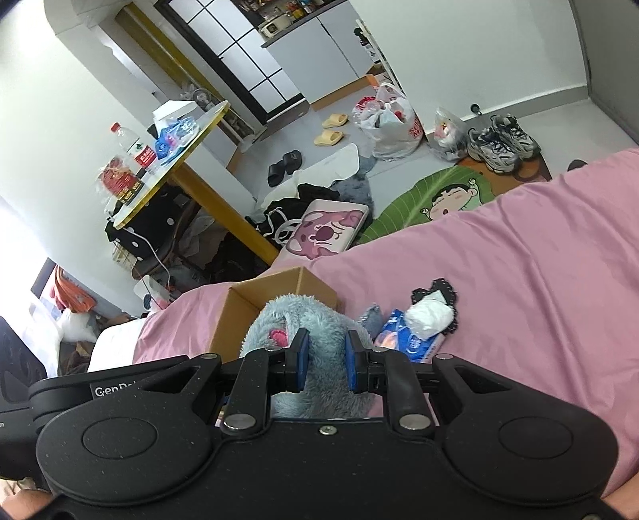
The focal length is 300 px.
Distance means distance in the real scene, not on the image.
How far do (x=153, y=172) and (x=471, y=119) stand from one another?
121.4cm

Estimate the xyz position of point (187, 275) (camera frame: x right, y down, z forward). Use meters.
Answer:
(-0.670, 0.053, 1.317)

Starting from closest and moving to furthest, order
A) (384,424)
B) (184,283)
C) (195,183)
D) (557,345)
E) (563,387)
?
(384,424)
(563,387)
(557,345)
(195,183)
(184,283)

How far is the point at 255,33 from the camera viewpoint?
81.34 inches

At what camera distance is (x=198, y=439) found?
1.87 inches

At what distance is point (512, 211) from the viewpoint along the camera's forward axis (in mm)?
337

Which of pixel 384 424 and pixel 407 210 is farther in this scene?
pixel 407 210

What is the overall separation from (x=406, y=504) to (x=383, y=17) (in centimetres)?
126.6

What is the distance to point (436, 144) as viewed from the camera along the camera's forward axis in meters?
1.116

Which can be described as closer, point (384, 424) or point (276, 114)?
point (384, 424)

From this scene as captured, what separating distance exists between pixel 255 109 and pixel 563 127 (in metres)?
2.763

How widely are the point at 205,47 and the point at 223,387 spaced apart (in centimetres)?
318.8

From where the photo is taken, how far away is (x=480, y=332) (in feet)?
0.948

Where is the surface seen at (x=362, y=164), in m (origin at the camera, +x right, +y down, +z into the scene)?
(0.172, -0.500, 1.424)

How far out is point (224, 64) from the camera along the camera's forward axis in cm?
231.8

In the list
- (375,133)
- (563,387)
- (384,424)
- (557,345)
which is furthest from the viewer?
(375,133)

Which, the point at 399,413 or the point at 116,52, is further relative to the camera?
the point at 116,52

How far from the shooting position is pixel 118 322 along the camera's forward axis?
1744 millimetres

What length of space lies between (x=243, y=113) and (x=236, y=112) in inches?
2.69

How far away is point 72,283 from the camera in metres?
1.475

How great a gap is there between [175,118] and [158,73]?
2.457 m

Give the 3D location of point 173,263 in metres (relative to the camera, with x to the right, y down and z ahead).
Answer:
(-0.722, -0.006, 1.263)

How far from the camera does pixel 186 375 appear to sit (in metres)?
0.080
